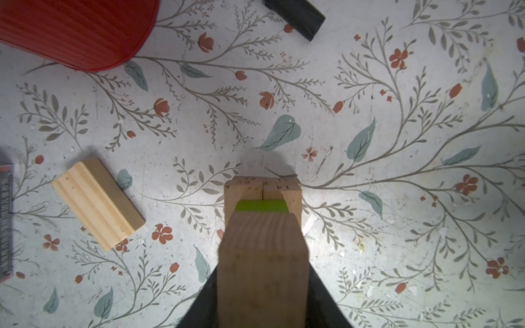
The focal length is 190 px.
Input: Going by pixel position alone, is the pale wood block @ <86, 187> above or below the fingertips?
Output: above
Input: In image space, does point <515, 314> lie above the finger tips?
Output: no
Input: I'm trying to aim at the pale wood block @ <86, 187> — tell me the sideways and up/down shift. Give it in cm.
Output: left by 12.5 cm, then up by 1.5 cm
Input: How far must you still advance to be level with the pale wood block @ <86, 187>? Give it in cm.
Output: 5.1 cm
